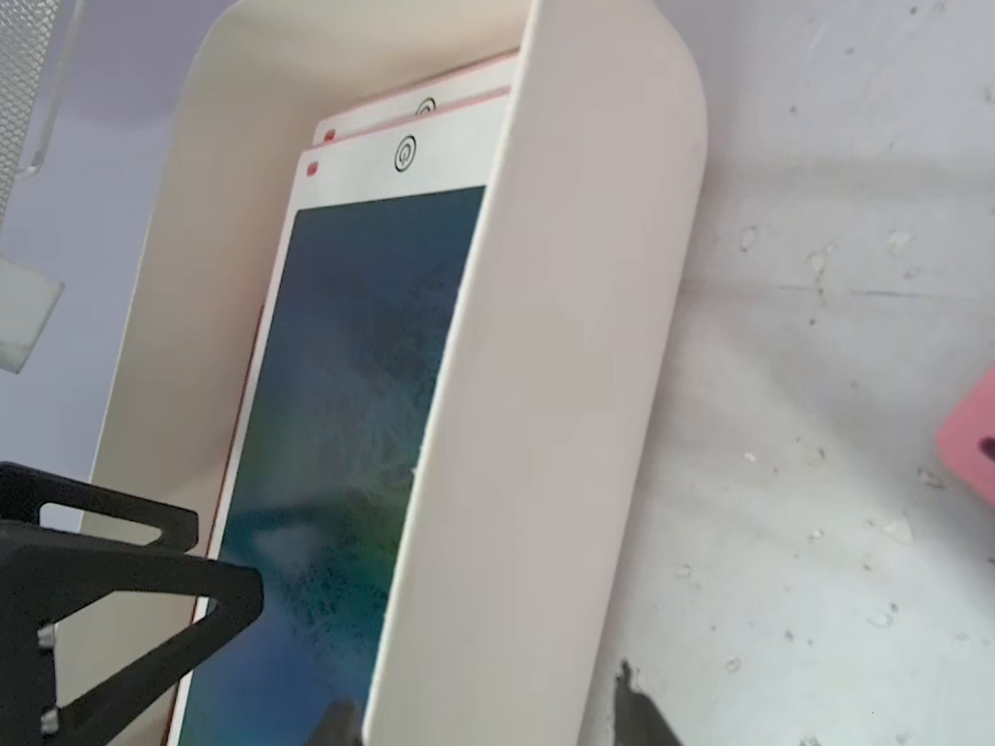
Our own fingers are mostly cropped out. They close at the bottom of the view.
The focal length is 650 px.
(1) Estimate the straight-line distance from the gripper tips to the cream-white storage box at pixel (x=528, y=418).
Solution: about 5.3 cm
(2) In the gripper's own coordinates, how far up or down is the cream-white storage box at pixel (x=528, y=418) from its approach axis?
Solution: up 2.2 cm
